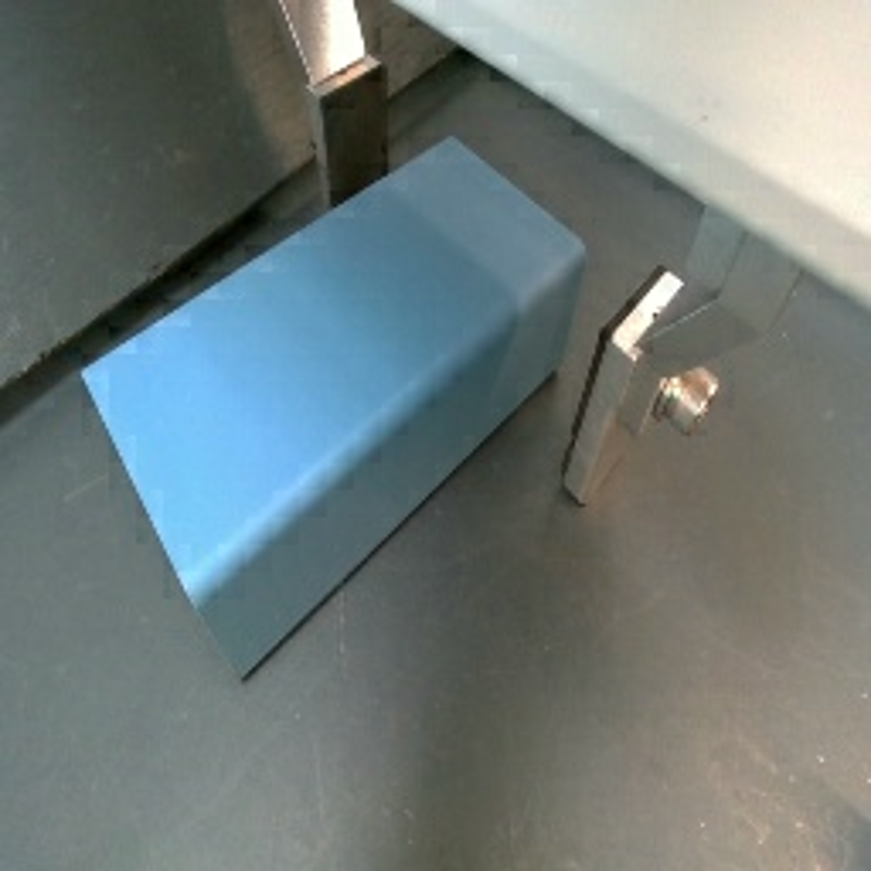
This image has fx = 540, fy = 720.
Please estimate the real-world length of the block @ <284, 423>, taking its longest visible dimension. No need to be exact.
about 99 millimetres
